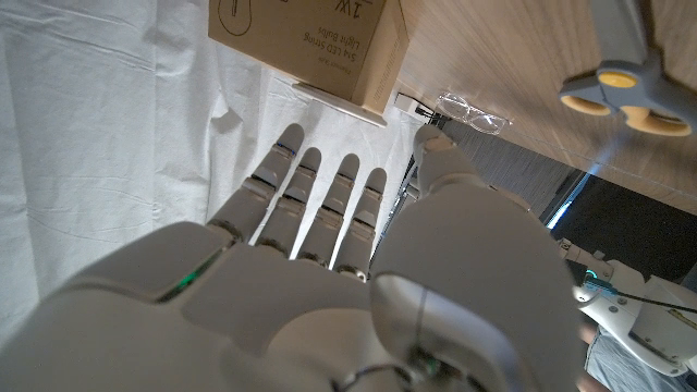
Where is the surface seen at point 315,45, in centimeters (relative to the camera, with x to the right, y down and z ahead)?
(-2.3, -11.6, 19.4)

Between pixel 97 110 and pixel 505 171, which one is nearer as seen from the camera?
pixel 97 110

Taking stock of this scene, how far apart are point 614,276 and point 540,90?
230mm

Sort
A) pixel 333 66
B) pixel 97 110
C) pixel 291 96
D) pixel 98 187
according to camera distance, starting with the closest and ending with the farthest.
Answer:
pixel 333 66
pixel 97 110
pixel 98 187
pixel 291 96

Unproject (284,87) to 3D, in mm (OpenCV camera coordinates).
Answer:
(-159, -284, 649)

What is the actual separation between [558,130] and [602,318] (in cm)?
23.9

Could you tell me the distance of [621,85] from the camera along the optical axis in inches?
5.67

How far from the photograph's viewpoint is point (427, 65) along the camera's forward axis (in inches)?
14.18

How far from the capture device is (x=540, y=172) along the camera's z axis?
1618 mm

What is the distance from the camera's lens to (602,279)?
11.52 inches

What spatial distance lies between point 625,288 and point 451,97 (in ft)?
1.162

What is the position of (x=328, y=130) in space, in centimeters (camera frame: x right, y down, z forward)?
(-4.9, -21.1, 76.7)

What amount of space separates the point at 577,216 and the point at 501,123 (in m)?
1.479

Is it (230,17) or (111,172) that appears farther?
(111,172)

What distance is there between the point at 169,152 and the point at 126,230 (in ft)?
0.660

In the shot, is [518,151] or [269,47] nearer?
[269,47]

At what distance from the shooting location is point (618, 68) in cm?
13.3

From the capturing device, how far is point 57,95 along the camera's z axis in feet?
1.352

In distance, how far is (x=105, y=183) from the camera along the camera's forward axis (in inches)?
20.02

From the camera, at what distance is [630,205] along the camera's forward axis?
1304 millimetres

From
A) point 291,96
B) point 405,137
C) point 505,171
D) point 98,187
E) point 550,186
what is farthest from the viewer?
point 505,171

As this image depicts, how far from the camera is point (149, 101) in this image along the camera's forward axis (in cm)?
49.8

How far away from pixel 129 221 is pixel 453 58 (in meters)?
0.726
